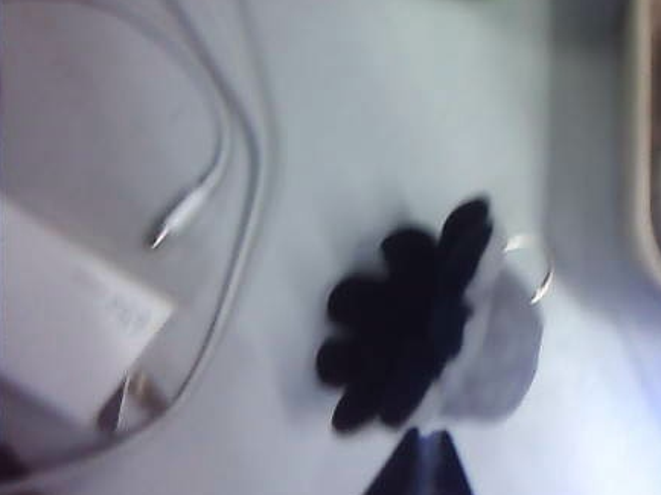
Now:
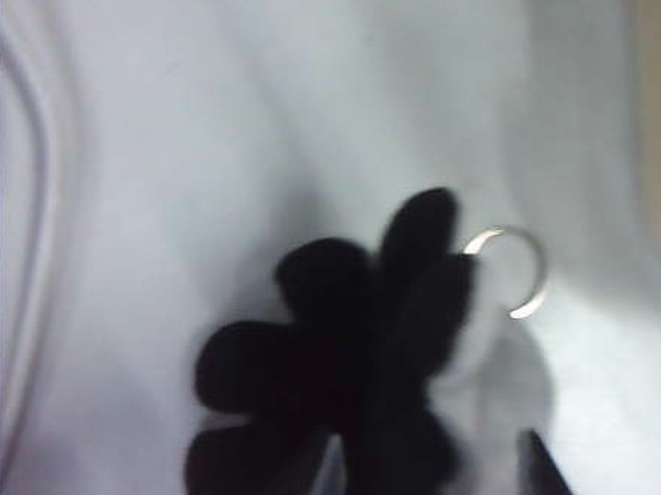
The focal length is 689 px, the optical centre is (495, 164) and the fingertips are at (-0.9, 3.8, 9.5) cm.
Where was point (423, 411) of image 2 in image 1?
[457, 306]
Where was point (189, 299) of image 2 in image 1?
[327, 261]
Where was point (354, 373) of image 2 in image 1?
[422, 306]
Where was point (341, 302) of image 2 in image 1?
[420, 262]
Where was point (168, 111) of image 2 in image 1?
[327, 148]
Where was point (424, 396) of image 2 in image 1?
[457, 298]
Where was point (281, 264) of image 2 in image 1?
[383, 242]
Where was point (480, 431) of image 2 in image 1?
[493, 324]
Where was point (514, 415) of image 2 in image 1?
[514, 323]
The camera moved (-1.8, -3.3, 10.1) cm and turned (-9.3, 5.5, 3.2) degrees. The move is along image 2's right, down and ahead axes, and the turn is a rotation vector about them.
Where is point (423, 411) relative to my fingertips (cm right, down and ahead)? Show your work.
Same point in image 1: (457, 306)
Lens distortion: small
With the camera's turn undone = (457, 306) rotated by (9.3, -5.5, -3.2) degrees = (396, 197)
Shift in y = 197 - 411 = -214 px
Pixels from centre = 197 - 164 = 33 px
Depth = (focal length · move down - pixels from centre · move ahead) / shift = (689 · (-3.3) - 33 · 10.1) / (-214) = (-2273.7 - 333.3) / (-214) = -2607 / (-214) = 12.2 cm
Right of the camera = (x - centre x) · depth / focal length = (423 - 495) · 12.2 / 689 = -1.3 cm
Down from the camera = (y - centre y) · depth / focal length = (411 - 164) · 12.2 / 689 = 4.4 cm
From the fingertips = (right, down, depth) - fingertips = (-1.3, 4.4, 12.2) - (-0.9, 3.8, 9.5) = (-0.4, 0.6, 2.7) cm
Would the fingertips close on that exact spot? no
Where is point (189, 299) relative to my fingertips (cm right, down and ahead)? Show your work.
Same point in image 1: (327, 261)
Lens distortion: small
With the camera's turn undone = (327, 261) rotated by (9.3, -5.5, -3.2) degrees = (260, 161)
Shift in y = 161 - 299 = -138 px
Pixels from centre = 161 - 164 = -3 px
Depth = (focal length · move down - pixels from centre · move ahead) / shift = (689 · (-3.3) - (-3) · 10.1) / (-138) = (-2273.7 - (-30.3)) / (-138) = -2243.4 / (-138) = 16.3 cm
Right of the camera = (x - centre x) · depth / focal length = (189 - 495) · 16.3 / 689 = -7.2 cm
Down from the camera = (y - centre y) · depth / focal length = (299 - 164) · 16.3 / 689 = 3.2 cm
From the fingertips = (right, down, depth) - fingertips = (-7.2, 3.2, 16.3) - (-0.9, 3.8, 9.5) = (-6.3, -0.6, 6.8) cm
Would the fingertips close on that exact spot? no
